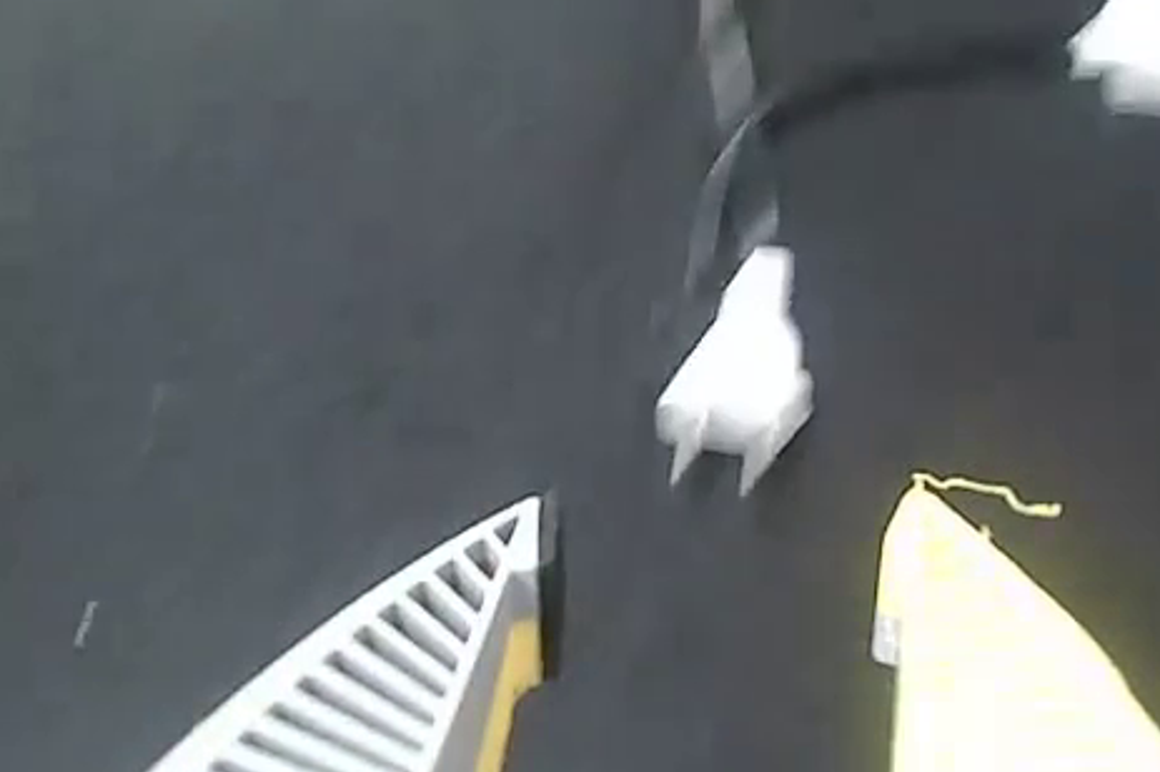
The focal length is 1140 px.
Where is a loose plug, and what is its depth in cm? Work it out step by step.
Pixel: (740, 382)
Opposite edges: (696, 345), (809, 415)
Size in the image = sqrt((809 - 696)**2 + (415 - 345)**2) = 133 px
Actual size ~ 2.5 cm
Distance = focal length * actual size / size in the image = 1140 * 2.5 / 133 = 21.4 cm
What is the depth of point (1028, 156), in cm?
24.0
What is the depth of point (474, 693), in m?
0.10
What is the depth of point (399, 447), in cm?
21.1
